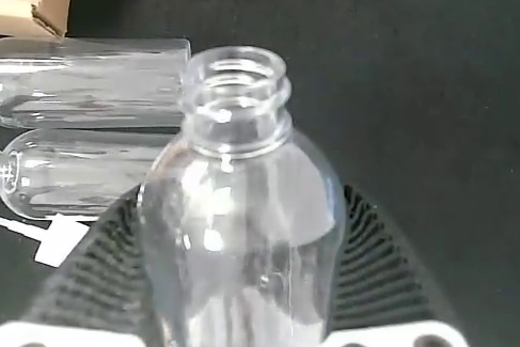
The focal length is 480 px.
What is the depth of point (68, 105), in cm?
21.6
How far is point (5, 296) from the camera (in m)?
0.239
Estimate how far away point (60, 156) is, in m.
0.214
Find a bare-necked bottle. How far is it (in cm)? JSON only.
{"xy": [50, 173], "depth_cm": 21.4}
